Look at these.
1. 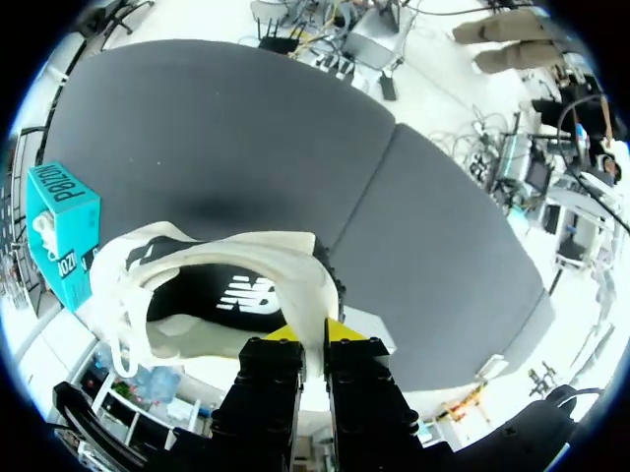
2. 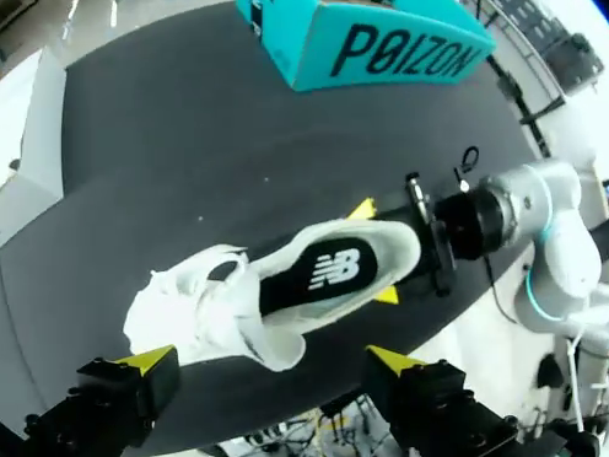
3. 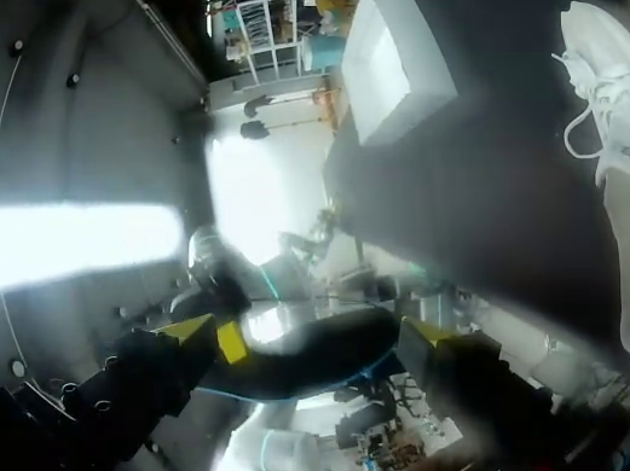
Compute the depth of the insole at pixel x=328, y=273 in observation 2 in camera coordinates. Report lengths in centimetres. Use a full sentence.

The photo places the insole at pixel x=328, y=273 in observation 2 at a depth of 26.3cm.

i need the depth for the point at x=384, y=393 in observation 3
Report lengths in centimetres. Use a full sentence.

The estimated depth of the point at x=384, y=393 in observation 3 from the camera is 319.2cm.

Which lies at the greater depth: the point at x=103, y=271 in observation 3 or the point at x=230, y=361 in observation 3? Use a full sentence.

Of the pair the point at x=103, y=271 in observation 3 and the point at x=230, y=361 in observation 3, the one farther out is the point at x=103, y=271 in observation 3.

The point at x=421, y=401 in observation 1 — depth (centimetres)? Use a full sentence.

As far as I can tell, the point at x=421, y=401 in observation 1 is 204.9cm from the camera.

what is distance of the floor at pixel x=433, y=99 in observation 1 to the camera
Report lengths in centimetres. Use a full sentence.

From the lens, the floor at pixel x=433, y=99 in observation 1 is about 93.2cm away.

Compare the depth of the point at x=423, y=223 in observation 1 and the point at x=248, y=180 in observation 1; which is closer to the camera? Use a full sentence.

Comparing the point at x=423, y=223 in observation 1 and the point at x=248, y=180 in observation 1, the smaller distance from the camera belongs to the point at x=248, y=180 in observation 1.

